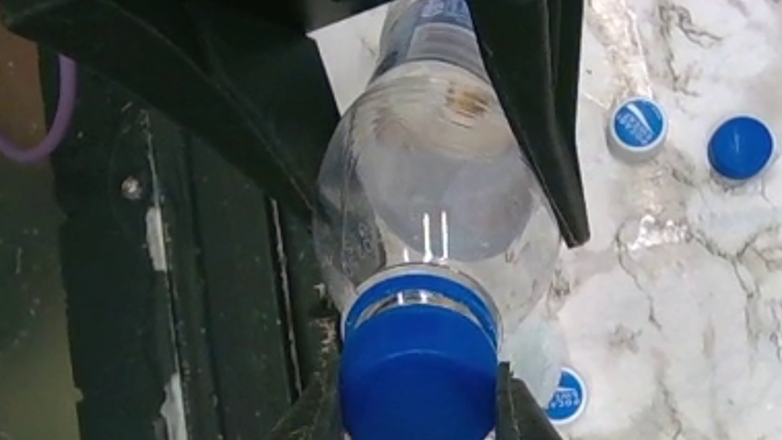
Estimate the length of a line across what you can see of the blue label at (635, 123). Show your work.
Physical size ≈ 2.6 cm
Endpoints: (613, 123), (665, 123)
Size in pixels = 665 - 613 = 52 px
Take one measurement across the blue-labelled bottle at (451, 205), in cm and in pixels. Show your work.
Physical size ≈ 5.4 cm
Endpoints: (317, 227), (541, 192)
Size in pixels = sqrt((541 - 317)^2 + (227 - 192)^2) = 227 px
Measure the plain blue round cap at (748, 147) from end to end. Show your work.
Physical size ≈ 3.1 cm
Endpoints: (708, 147), (772, 147)
Size in pixels = 772 - 708 = 64 px
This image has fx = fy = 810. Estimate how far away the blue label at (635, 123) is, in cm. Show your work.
Distance = focal length * physical size / size in pixels = 810 * 2.6 / 52 = 40.5 cm
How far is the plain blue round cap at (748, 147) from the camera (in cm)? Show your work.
Distance = focal length * physical size / size in pixels = 810 * 3.1 / 64 = 39.2 cm
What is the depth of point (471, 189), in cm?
18.3
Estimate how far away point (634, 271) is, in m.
0.415
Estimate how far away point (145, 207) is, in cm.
45.3
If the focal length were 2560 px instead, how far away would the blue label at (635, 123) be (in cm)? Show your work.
Distance = focal length * physical size / size in pixels = 2560 * 2.6 / 52 = 128.0 cm
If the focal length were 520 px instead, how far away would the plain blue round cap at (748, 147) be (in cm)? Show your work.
Distance = focal length * physical size / size in pixels = 520 * 3.1 / 64 = 25.2 cm
